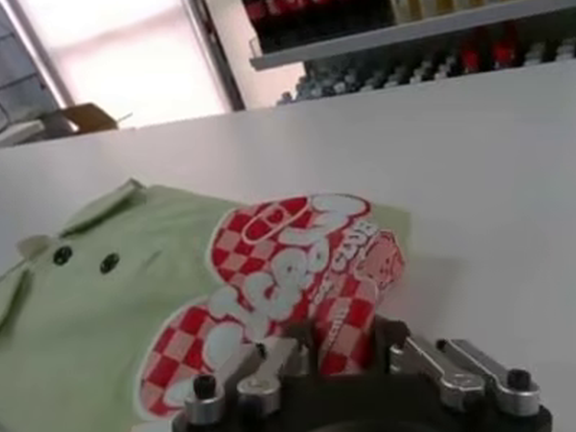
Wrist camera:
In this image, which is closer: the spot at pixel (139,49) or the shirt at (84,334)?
The shirt at (84,334), I think.
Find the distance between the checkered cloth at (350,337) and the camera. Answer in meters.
Its depth is about 0.224 meters.
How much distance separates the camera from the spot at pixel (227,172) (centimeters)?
It's about 47.7 centimeters away.
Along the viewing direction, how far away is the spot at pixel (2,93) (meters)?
Estimated at 2.852 meters.
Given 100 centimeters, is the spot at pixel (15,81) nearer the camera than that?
No
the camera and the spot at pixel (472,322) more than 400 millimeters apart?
No
